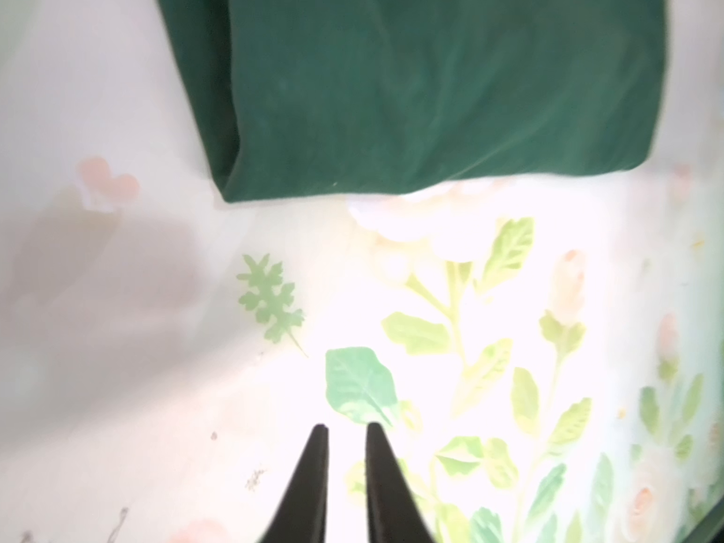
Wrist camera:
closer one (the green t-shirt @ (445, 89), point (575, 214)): the green t-shirt @ (445, 89)
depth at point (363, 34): 4 inches
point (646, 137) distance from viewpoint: 8 inches
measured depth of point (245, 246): 5 inches
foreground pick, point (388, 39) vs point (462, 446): point (388, 39)
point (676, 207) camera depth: 10 inches
